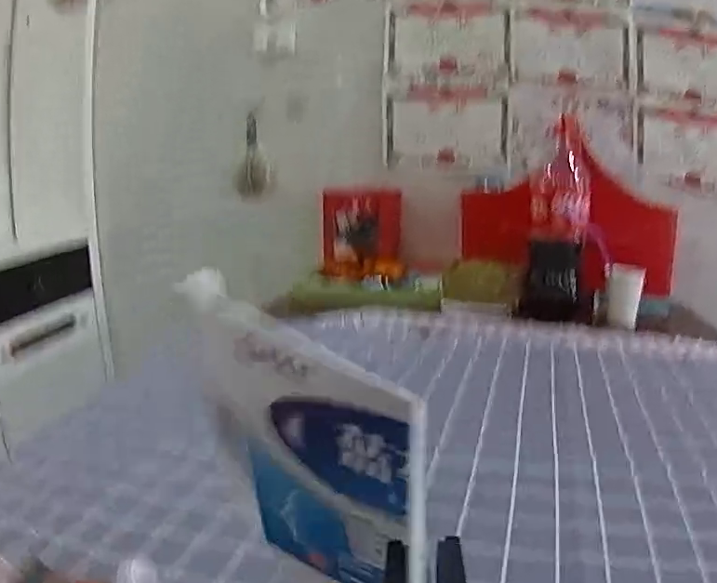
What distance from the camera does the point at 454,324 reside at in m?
0.833

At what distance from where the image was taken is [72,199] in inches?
58.90

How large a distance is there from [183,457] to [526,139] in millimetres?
1001

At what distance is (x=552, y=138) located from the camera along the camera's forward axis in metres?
1.168

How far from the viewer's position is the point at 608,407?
1.796 feet

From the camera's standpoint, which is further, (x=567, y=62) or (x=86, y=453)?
(x=567, y=62)

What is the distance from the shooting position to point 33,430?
125.7 centimetres

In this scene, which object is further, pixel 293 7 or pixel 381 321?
pixel 293 7

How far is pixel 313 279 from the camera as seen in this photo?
116.9 centimetres

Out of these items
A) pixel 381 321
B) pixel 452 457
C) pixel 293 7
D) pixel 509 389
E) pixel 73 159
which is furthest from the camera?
pixel 73 159

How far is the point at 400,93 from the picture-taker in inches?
48.80

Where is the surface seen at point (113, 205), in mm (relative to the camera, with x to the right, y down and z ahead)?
(-679, -263, 1493)

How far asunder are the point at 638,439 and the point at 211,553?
38.7 centimetres

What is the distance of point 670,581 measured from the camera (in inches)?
10.92

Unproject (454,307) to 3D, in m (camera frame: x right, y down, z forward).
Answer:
(0.161, 0.025, 0.962)

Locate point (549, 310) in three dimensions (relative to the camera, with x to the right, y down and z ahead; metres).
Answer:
(0.317, 0.025, 0.924)

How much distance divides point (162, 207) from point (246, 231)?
0.264 meters

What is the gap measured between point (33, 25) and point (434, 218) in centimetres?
136.8

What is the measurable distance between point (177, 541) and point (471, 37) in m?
1.166

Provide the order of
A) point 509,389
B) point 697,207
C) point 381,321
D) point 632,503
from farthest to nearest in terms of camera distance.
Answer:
point 697,207, point 381,321, point 509,389, point 632,503

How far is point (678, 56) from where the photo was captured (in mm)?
1055

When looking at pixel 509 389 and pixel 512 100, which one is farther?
pixel 512 100

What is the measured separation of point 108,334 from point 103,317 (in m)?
0.057
